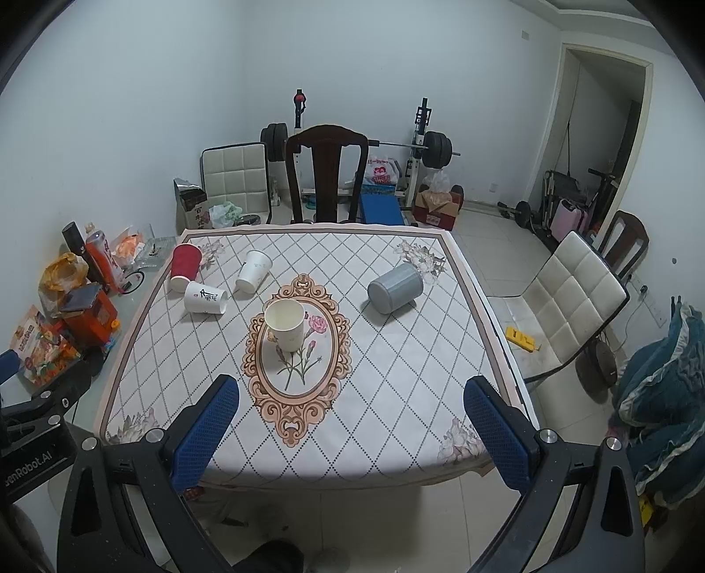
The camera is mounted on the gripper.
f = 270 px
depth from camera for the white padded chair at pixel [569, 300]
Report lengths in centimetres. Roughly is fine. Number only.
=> 82
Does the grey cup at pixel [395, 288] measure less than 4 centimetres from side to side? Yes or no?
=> no
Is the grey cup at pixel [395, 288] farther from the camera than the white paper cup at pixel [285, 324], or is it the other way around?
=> grey cup
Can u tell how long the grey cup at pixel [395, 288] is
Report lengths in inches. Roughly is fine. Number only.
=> 5
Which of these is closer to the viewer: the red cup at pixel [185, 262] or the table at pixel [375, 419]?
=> table
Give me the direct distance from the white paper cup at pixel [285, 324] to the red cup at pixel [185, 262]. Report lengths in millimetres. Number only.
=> 352
